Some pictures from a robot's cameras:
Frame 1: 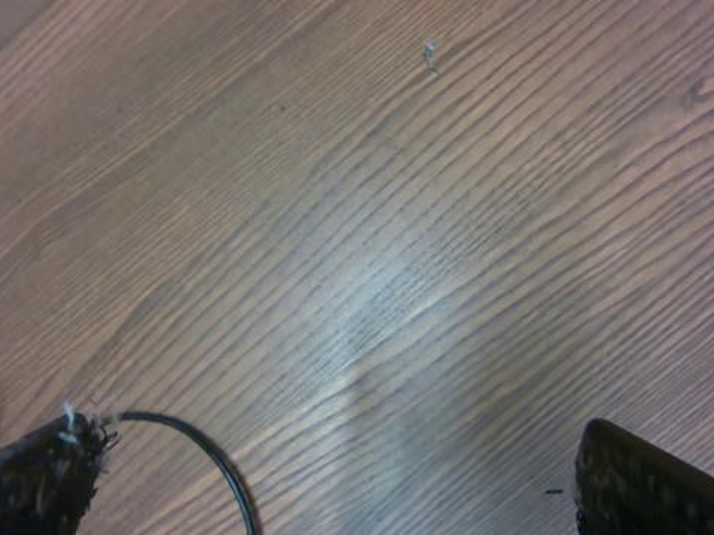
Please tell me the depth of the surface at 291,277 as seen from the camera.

Approximately 31 cm.

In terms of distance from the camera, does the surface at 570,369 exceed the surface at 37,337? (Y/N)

N

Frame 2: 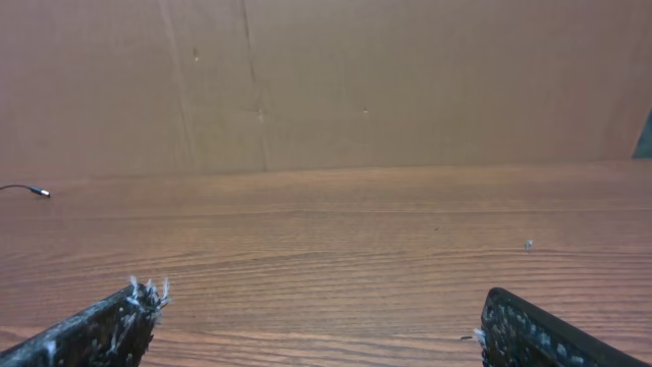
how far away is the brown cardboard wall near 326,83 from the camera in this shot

I'd estimate 57 cm.

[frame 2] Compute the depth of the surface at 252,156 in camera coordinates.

I'd say 65 cm.

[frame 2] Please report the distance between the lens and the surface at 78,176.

About 70 cm from the camera.

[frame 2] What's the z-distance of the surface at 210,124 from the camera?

I'd say 63 cm.

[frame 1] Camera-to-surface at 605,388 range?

27 cm or so.

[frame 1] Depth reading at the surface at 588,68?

About 31 cm.

